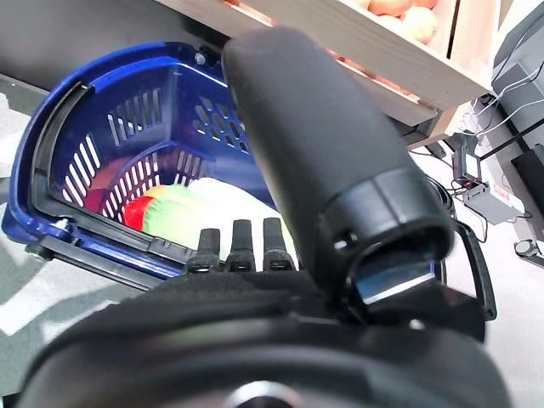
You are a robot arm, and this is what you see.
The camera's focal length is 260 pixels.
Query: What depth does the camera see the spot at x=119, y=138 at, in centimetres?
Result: 34.1 centimetres
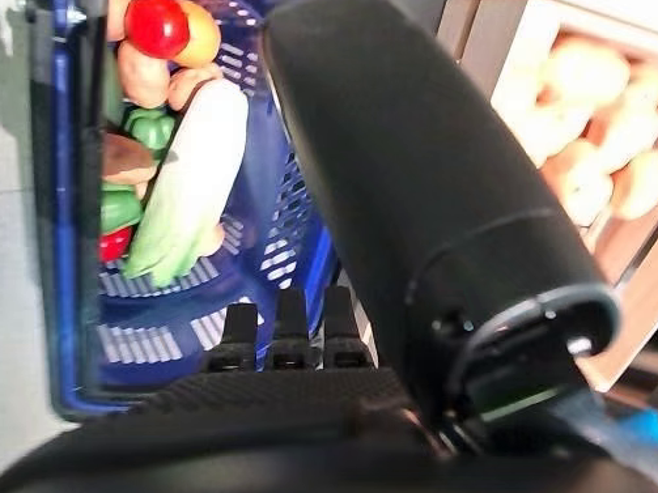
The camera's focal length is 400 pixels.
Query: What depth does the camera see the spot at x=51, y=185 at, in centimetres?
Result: 26.8 centimetres
